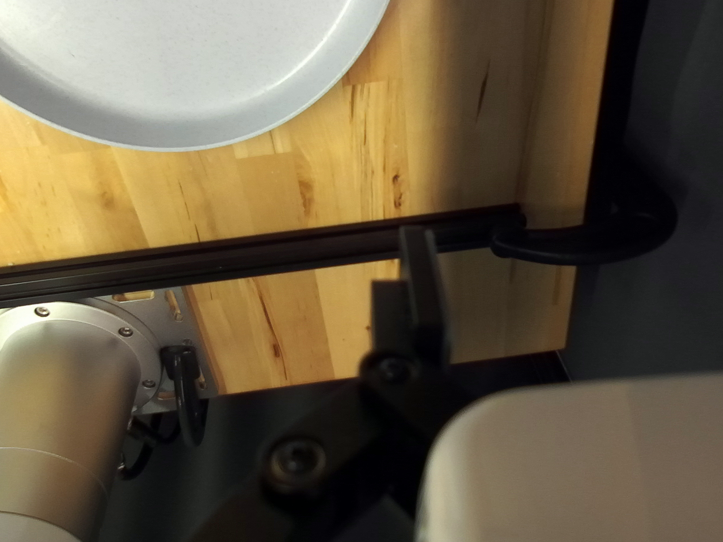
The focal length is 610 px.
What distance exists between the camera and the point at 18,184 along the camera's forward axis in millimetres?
370

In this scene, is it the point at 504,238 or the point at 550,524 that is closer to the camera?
the point at 550,524

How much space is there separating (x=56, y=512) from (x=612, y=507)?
1.107 feet

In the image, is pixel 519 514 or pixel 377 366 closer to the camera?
pixel 519 514

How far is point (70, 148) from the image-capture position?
0.359 metres

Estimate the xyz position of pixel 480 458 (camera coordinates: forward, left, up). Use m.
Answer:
(0.071, -0.014, -0.022)

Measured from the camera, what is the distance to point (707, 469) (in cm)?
6.7

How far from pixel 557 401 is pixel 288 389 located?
1.958 feet

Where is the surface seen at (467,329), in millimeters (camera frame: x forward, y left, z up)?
(481, -83, -46)

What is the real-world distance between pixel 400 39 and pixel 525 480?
30.7 centimetres

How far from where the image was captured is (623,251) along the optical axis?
1.275 ft

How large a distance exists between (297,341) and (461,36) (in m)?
0.252

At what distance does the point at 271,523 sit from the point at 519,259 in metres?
0.339

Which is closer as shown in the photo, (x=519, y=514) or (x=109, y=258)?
(x=519, y=514)

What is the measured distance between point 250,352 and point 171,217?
0.133 meters

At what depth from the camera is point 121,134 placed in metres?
0.335

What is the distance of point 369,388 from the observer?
100mm

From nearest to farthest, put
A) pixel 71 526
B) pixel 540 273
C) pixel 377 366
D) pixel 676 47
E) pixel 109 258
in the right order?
pixel 377 366, pixel 71 526, pixel 676 47, pixel 109 258, pixel 540 273

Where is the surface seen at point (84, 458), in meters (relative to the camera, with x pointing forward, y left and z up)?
(0.355, 0.161, -0.109)

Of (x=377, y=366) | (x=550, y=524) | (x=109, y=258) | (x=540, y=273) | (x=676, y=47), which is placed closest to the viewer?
(x=550, y=524)

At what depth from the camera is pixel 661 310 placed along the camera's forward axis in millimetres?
464

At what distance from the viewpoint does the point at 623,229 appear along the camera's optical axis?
394mm

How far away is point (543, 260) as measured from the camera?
0.396 meters
